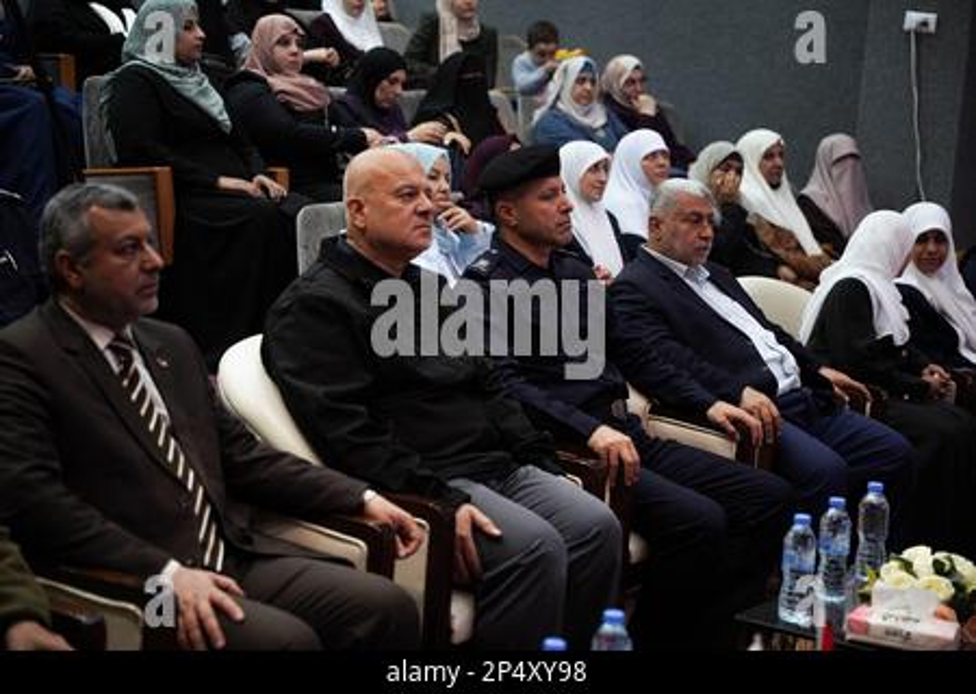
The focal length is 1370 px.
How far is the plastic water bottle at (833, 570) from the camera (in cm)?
310.9
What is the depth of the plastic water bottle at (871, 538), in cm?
334.1
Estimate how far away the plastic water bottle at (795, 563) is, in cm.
305.9
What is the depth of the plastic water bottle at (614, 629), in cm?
231.6
